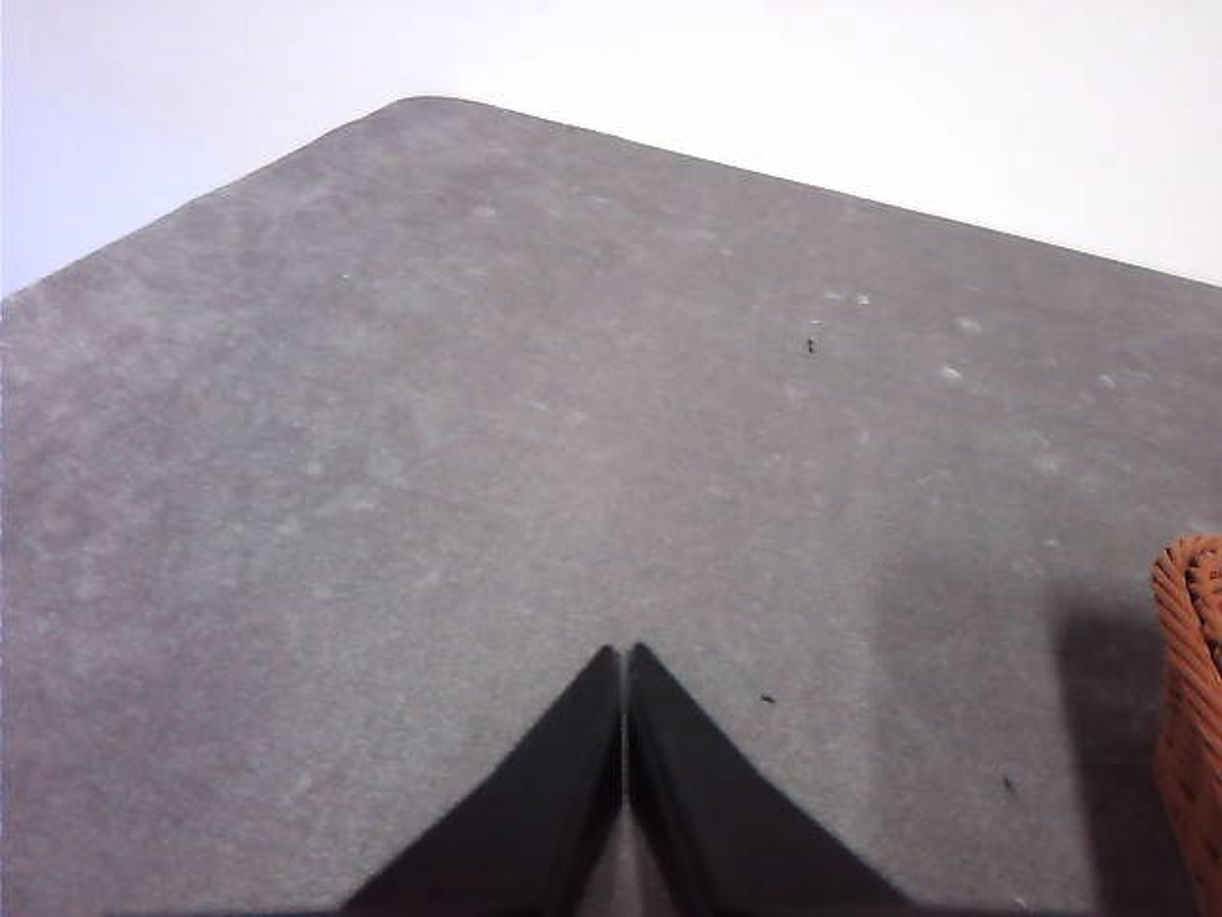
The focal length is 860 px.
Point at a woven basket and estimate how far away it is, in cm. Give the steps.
Pixel: (1190, 564)
Edge pixels: (1187, 537), (1187, 868)
Size in pixels = 868 - 537 = 331 px
Actual size ~ 9.7 cm
Distance from the camera = focal length * actual size / size in pixels = 860 * 9.7 / 331 = 25.2 cm
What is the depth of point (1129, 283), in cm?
66.0
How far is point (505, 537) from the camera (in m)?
0.314
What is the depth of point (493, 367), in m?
0.404
